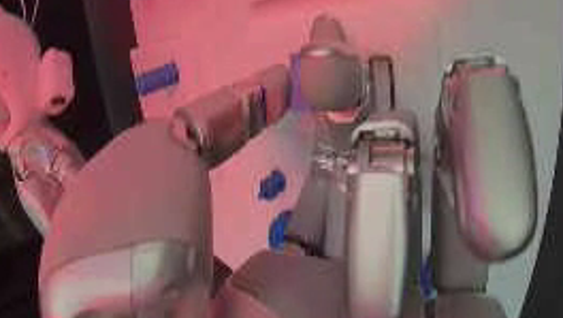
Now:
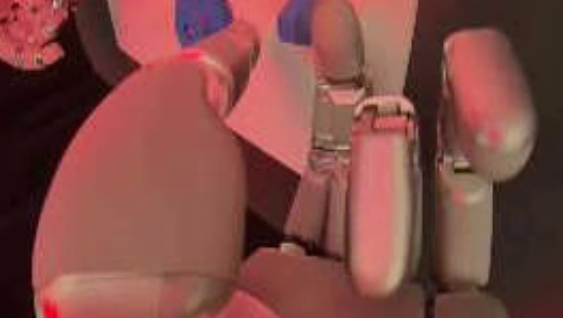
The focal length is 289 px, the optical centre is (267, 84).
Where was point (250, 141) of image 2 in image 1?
out of view
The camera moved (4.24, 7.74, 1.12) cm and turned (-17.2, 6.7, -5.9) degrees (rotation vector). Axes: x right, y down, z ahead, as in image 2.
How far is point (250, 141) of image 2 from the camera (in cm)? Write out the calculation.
In image 1: out of view, so can't triangulate
Depth by eye: about 24.4 cm
